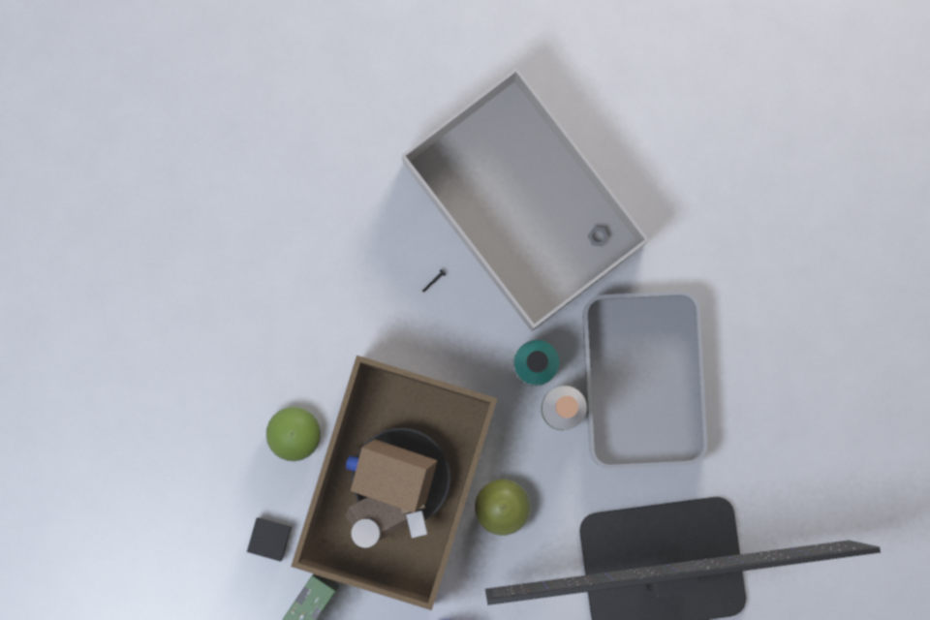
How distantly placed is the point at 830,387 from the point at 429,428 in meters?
0.569

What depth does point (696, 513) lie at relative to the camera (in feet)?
14.159

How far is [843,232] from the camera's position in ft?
14.254

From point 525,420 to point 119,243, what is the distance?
626 millimetres

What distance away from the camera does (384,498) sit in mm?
4174

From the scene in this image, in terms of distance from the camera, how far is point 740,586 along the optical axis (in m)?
4.311

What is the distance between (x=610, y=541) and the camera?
4314mm

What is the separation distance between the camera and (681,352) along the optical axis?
4333 millimetres

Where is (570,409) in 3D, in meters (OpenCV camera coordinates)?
(0.140, 0.133, 4.101)

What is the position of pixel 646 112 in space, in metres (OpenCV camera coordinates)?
(0.257, -0.279, 4.352)

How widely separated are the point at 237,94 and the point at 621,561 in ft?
2.800

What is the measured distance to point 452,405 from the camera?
14.204 feet

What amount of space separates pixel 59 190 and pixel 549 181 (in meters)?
0.694

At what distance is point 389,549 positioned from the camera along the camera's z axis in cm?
432.0
